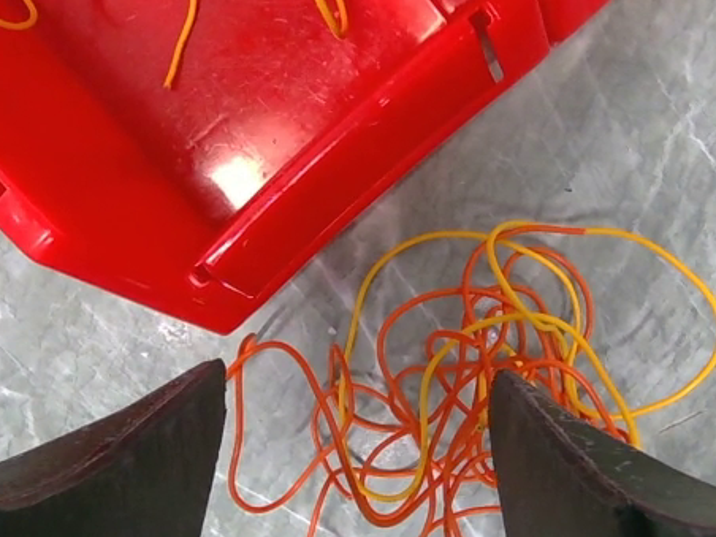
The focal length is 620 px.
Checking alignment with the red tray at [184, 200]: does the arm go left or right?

left

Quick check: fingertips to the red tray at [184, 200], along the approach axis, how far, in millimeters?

70 millimeters

